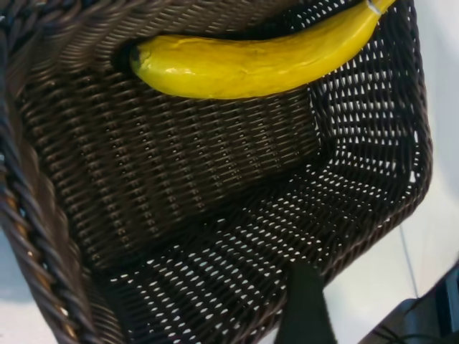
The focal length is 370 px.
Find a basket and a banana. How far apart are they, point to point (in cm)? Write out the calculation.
Basket: at (160, 213), depth ≈ 21.3 cm
Banana: at (183, 66), depth ≈ 18.6 cm
Offset in the image plane ≈ 7.9 cm
Depth offset = 21.3 − 18.6 = 2.7 cm
Straight-line distance = √(offset in the image plane² + depth offset²) = √(7.9² + 2.7²) = 8.3 cm
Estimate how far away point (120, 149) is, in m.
0.199
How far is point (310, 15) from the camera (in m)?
0.231
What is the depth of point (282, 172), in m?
0.255
